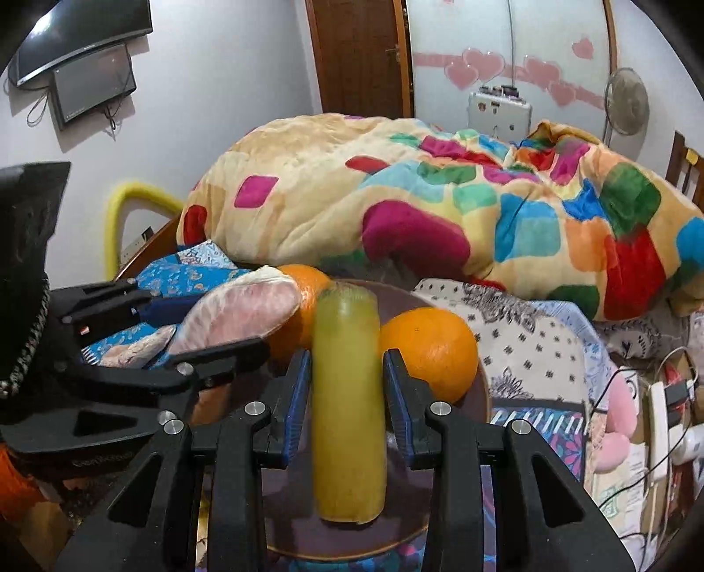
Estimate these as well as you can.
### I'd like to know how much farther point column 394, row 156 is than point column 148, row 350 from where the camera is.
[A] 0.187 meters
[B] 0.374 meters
[B]

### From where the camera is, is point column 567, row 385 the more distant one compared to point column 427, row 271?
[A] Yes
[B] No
[B]

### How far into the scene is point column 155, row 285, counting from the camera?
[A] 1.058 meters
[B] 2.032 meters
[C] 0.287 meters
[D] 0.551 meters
[C]

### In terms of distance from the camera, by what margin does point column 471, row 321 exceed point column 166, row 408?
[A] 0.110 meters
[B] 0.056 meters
[A]

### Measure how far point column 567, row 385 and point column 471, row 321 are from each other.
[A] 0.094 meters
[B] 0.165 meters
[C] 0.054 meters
[A]

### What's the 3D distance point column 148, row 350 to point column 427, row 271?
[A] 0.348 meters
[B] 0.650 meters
[A]

